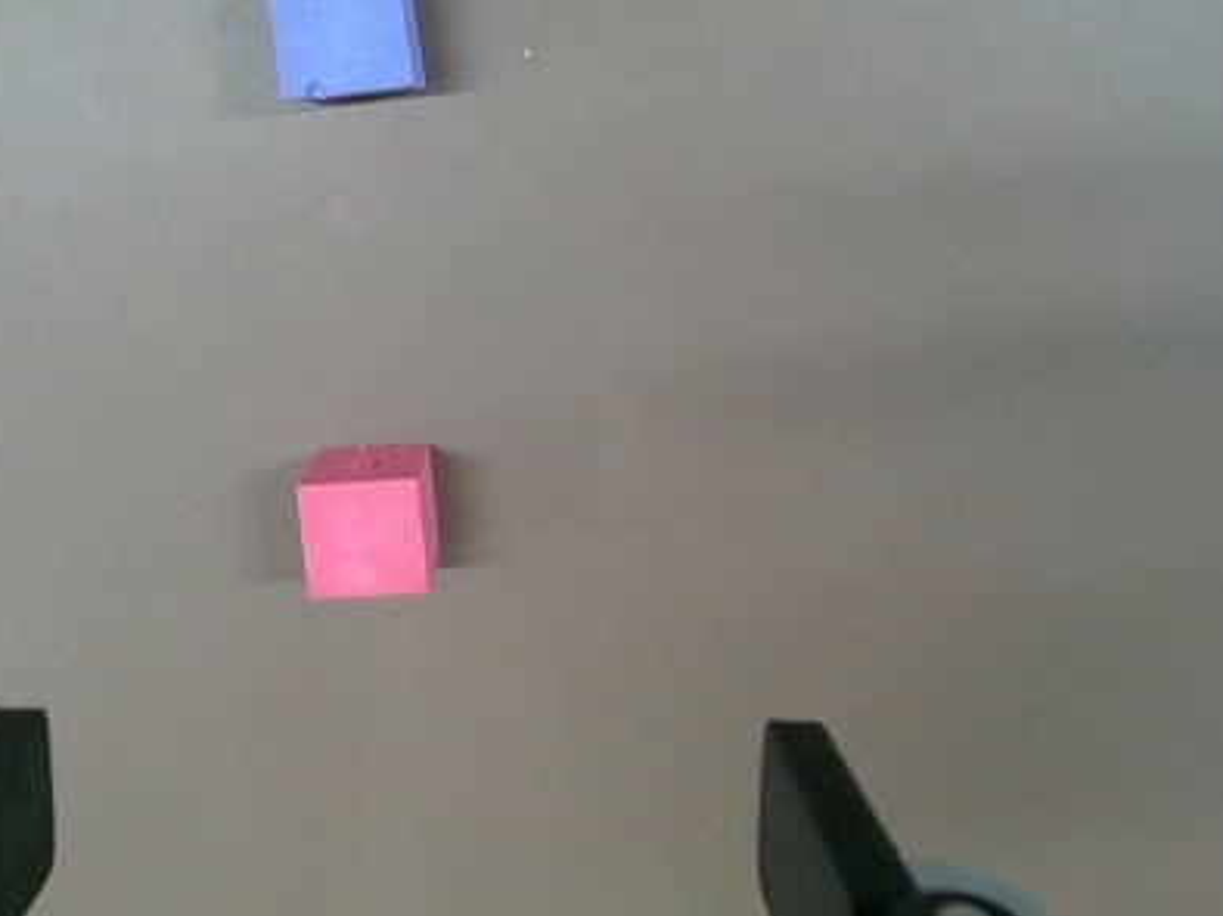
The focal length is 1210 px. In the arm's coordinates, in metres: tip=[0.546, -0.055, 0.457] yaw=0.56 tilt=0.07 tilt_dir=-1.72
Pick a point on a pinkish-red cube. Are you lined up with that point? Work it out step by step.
Pinkish-red cube: pixel (367, 492)
Going straight down, the gripper lands at: (508, 324)
Offset right in the image ~ -0.067 m
Offset up in the image ~ -0.073 m
Image right, in the arm's axes = (cos(yaw), sin(yaw)) = (cos(0.56), sin(0.56)) = (0.847, 0.531)
Image up, in the arm's axes = (-sin(yaw), cos(yaw)) = (-0.531, 0.847)
Move = offset right * image right + offset up * image up = -0.067 * (0.847, 0.531) + (-0.073) * (-0.531, 0.847) = (-0.018, -0.097) m
Target = tip + move = (0.546, -0.055) + (-0.018, -0.097) = (0.528, -0.152) m
Length of the move = sqrt((-0.018)**2 + (-0.097)**2) = 0.099 m
Lined up (within 0.02 m)? 0.099 >= 0.02, so no
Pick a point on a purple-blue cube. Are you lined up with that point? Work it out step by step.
Purple-blue cube: pixel (346, 26)
Going straight down, the gripper lands at: (508, 324)
Offset right in the image ~ -0.068 m
Offset up in the image ~ 0.145 m
Image right, in the arm's axes = (cos(yaw), sin(yaw)) = (cos(0.56), sin(0.56)) = (0.847, 0.531)
Image up, in the arm's axes = (-sin(yaw), cos(yaw)) = (-0.531, 0.847)
Move = offset right * image right + offset up * image up = -0.068 * (0.847, 0.531) + 0.145 * (-0.531, 0.847) = (-0.135, 0.087) m
Target = tip + move = (0.546, -0.055) + (-0.135, 0.087) = (0.411, 0.032) m
Length of the move = sqrt((-0.135)**2 + 0.087**2) = 0.161 m
Lined up (within 0.02 m)? 0.161 >= 0.02, so no
